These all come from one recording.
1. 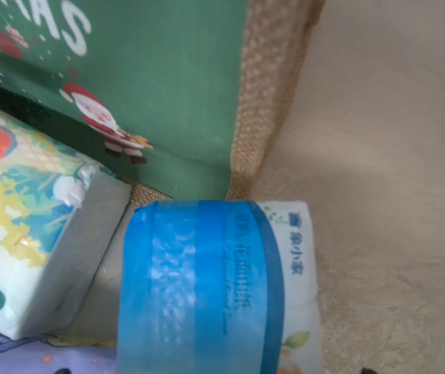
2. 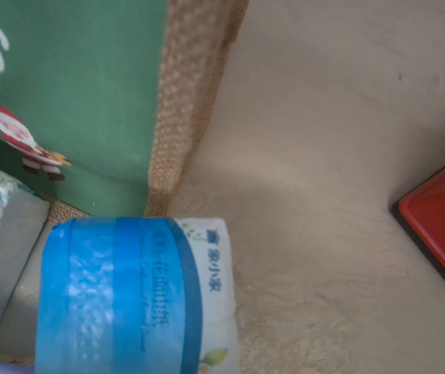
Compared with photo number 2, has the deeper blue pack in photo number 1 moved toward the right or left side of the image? right
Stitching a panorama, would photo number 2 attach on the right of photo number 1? yes
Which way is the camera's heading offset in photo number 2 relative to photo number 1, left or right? right
